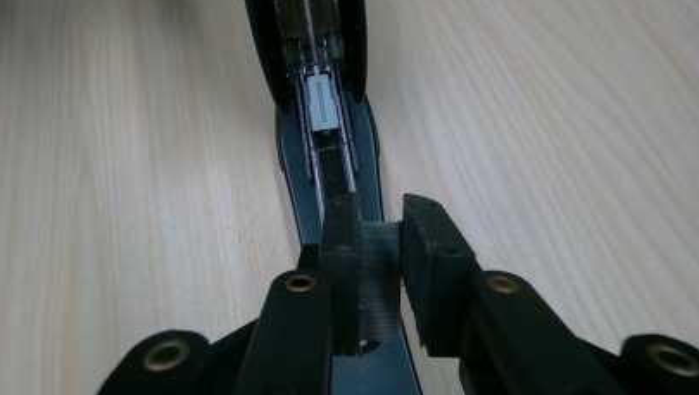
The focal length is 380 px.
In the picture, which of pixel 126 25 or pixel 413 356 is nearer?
pixel 413 356

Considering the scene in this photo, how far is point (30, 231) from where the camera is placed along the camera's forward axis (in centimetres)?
19.6

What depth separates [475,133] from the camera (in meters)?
0.210

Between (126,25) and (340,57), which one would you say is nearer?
(340,57)

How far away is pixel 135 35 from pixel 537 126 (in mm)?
254

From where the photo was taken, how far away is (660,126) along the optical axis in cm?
20.9

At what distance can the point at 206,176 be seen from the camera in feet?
0.672

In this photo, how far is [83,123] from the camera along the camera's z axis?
219mm

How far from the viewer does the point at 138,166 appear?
208 mm

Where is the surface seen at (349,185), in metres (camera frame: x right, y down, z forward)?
(0.000, -0.005, 0.170)

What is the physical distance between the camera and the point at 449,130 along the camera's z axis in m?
0.211

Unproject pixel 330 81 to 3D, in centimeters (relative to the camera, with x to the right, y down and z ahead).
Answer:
(-0.9, -5.4, 17.5)

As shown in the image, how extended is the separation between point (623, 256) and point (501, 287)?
0.158 metres

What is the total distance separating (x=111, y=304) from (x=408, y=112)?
0.185 metres

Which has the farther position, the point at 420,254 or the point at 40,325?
the point at 40,325

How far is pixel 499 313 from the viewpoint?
0.062 metres

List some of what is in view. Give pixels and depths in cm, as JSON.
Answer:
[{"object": "small grey ribbed strip", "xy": [380, 280], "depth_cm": 10.1}, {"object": "magazine channel", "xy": [328, 159], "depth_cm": 17.0}]

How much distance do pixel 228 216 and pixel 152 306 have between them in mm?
56
